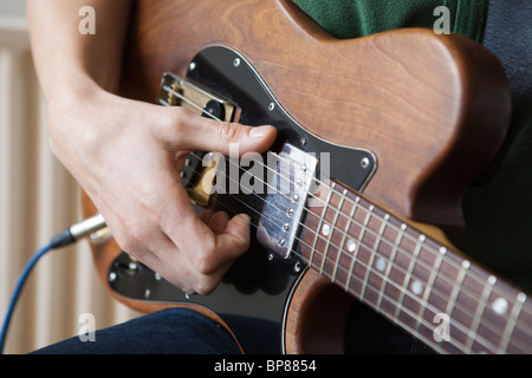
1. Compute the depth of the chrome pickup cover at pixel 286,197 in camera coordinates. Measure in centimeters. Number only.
68.8
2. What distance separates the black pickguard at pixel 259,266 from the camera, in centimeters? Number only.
72.7
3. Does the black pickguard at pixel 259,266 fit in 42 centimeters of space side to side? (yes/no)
Yes.
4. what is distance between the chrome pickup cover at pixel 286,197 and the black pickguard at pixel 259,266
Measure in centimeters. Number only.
7.2
